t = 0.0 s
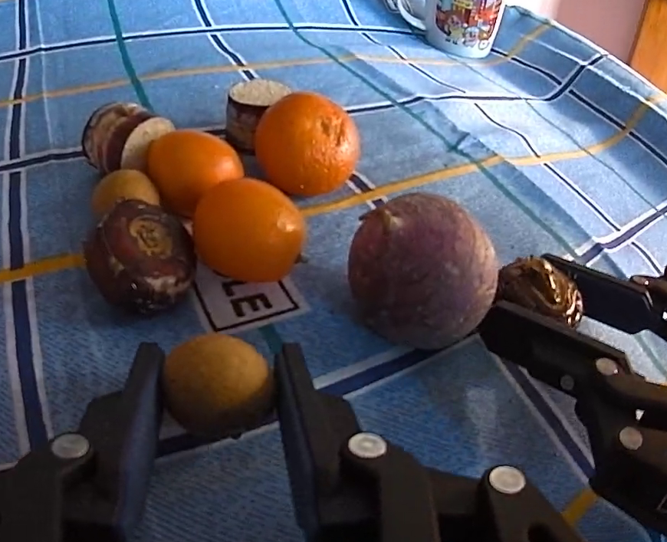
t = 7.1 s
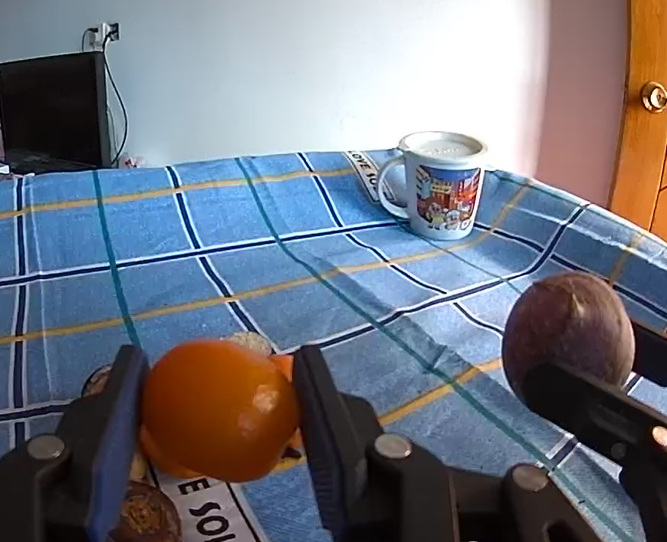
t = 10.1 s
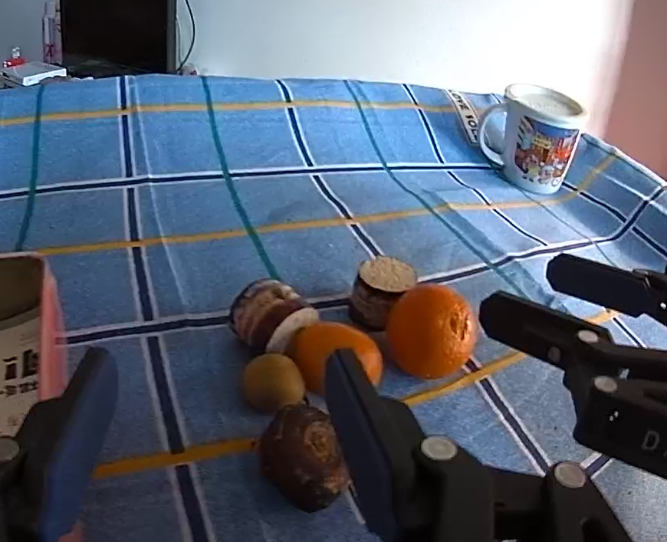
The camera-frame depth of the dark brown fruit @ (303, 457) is 15.7cm.
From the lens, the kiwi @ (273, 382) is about 19.0cm away.
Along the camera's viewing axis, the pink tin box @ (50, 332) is 15.4cm out.
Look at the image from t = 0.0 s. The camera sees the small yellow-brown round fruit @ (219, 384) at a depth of 10.0cm.
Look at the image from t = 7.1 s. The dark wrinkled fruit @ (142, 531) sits 14.3cm from the camera.
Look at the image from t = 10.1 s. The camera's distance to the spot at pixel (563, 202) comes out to 47.5cm.
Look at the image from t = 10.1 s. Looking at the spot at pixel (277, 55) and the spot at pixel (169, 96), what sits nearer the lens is the spot at pixel (169, 96).
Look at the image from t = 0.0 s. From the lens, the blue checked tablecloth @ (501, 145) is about 28.7cm away.
